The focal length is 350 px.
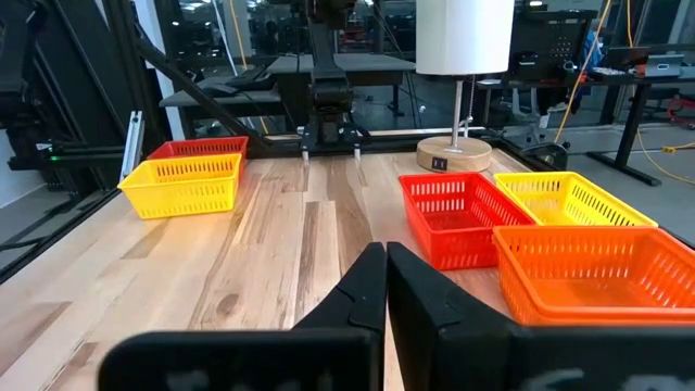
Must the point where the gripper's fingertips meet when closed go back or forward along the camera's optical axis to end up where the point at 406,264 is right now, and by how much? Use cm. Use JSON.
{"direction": "back", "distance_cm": 2.1}

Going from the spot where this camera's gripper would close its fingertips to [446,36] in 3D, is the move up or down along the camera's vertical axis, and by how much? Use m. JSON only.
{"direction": "up", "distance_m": 0.268}

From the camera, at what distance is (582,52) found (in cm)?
228.9

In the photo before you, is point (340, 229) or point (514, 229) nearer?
point (514, 229)

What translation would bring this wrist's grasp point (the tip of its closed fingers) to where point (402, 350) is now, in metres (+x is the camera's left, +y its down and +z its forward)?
(-0.001, 0.018, -0.025)

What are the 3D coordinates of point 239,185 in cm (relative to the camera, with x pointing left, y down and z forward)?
(19.4, -2.2, 60.7)

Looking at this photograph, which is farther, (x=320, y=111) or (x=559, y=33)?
(x=559, y=33)

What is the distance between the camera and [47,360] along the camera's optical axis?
0.922 feet

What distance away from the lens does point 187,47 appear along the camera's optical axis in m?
3.138

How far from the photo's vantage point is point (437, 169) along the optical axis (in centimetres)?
64.5

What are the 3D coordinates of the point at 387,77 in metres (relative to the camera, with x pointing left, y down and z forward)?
(-0.108, -0.379, 1.113)

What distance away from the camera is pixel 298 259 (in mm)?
404

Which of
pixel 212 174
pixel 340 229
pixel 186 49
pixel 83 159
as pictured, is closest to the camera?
pixel 340 229

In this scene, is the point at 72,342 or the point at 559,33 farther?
the point at 559,33

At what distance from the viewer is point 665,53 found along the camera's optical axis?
2.448 m

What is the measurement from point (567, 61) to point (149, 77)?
2.536m

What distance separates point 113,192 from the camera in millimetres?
588

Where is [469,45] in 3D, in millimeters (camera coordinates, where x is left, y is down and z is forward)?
(-178, -234, 538)

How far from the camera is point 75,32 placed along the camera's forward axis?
2.178 meters

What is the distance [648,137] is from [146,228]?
482.4 centimetres

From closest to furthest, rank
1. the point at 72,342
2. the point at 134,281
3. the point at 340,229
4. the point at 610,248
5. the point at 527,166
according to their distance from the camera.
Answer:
the point at 72,342
the point at 610,248
the point at 134,281
the point at 340,229
the point at 527,166

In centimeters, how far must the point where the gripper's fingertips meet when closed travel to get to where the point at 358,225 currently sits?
36.5

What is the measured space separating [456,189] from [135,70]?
59.7 centimetres

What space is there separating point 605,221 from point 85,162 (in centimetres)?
91.3

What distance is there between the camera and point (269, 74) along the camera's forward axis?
3.755 ft

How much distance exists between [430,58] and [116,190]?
1.873 ft

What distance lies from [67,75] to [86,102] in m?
0.198
